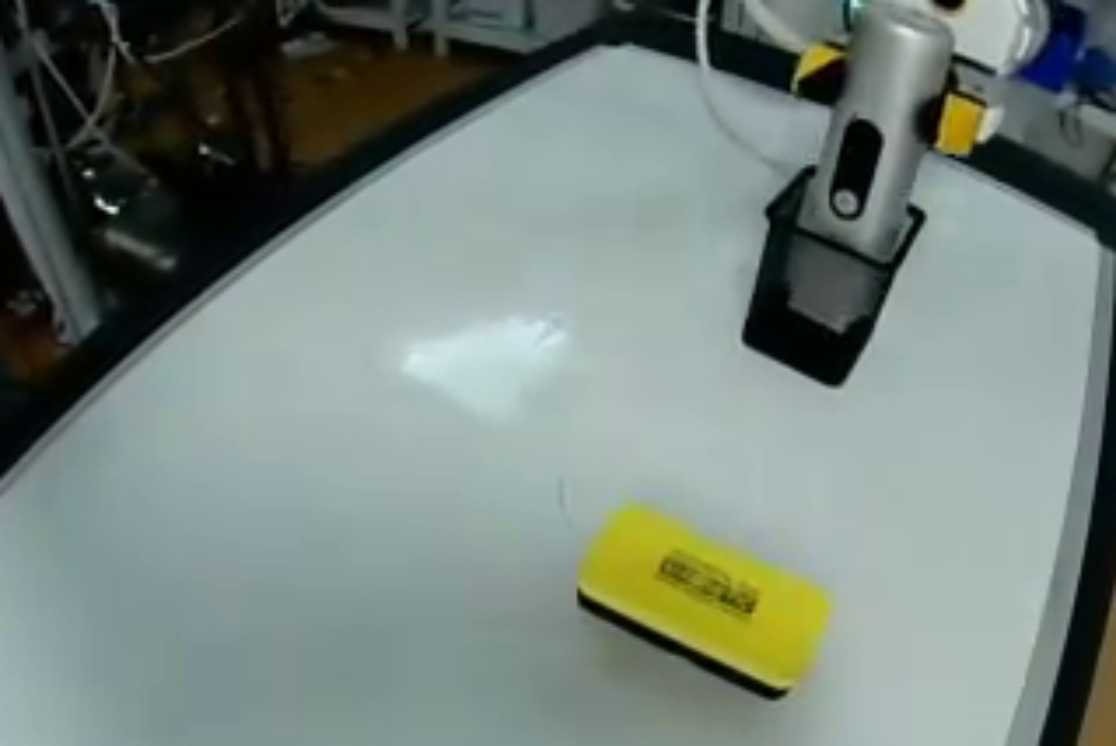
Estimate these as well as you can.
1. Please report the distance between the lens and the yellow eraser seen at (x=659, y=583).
About 32.3 centimeters
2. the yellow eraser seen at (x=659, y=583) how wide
About 5.3 centimeters
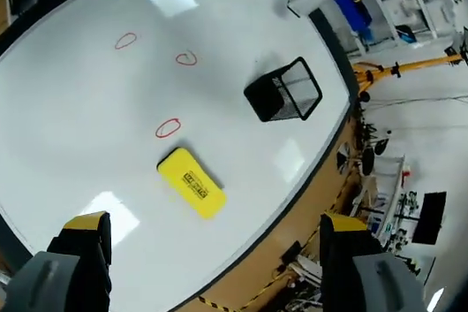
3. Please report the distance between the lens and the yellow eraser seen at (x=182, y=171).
About 24.7 centimeters
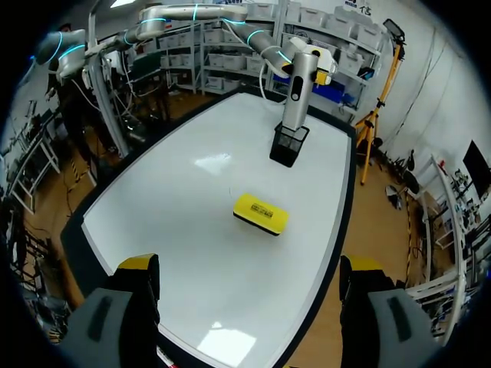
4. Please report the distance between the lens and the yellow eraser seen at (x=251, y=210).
About 32.3 centimeters
